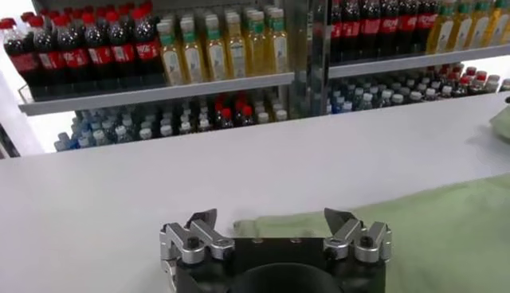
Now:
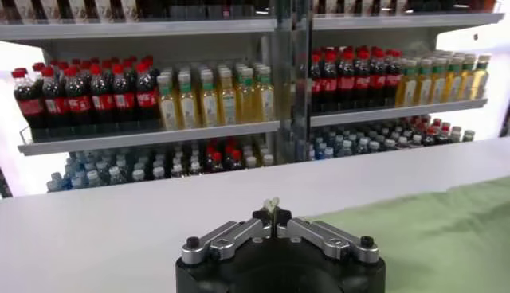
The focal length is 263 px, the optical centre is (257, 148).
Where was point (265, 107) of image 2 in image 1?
[278, 56]
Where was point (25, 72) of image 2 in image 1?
[13, 22]
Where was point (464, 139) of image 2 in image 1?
[501, 90]
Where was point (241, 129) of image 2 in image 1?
[252, 82]
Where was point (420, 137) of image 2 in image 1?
[450, 88]
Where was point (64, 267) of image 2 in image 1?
[51, 240]
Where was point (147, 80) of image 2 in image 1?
[146, 28]
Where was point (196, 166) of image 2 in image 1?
[205, 124]
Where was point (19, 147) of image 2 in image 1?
[20, 107]
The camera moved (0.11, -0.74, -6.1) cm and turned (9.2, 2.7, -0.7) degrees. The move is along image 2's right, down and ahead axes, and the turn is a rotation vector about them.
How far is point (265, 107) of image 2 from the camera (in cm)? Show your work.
In image 1: (278, 56)
Lens distortion: small
Without the rotation = (278, 56) rotated by (-9.2, -2.7, 0.7) degrees = (266, 102)
Parallax in y = 102 − 107 = -5 px, too small to triangulate
Estimated depth ≈ 99.9 cm
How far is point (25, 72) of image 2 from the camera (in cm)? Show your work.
In image 1: (13, 22)
Lens distortion: small
Without the rotation = (13, 22) rotated by (-9.2, -2.7, 0.7) degrees = (7, 63)
Parallax in x = 7 − 25 = -18 px
Pixels from centre = 7 − 257 = -250 px
Depth = (focal length × move right − pixels from centre × move ahead) ÷ parallax = (263 × 0.11 − (-250) × (-6.1)) ÷ (-18) = (28.93 − 1525) ÷ (-18) = -1496.07 ÷ (-18) = 83.1 cm
